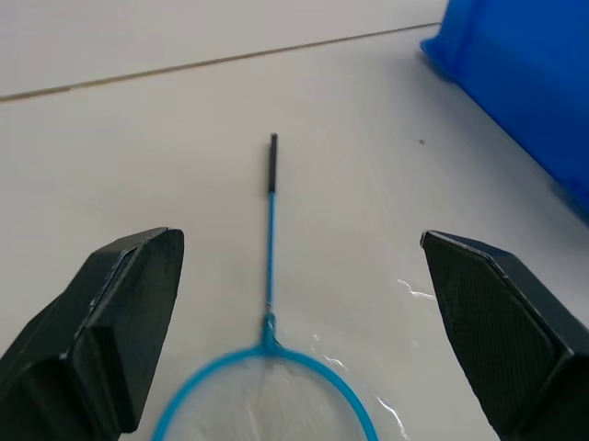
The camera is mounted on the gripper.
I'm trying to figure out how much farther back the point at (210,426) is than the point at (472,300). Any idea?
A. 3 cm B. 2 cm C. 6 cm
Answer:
A
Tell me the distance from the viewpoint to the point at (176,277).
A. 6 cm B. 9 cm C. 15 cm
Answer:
B
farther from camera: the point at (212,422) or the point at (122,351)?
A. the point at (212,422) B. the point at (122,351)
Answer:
A
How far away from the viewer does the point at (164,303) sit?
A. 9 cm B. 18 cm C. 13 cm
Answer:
A
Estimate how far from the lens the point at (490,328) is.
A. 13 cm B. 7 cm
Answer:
B
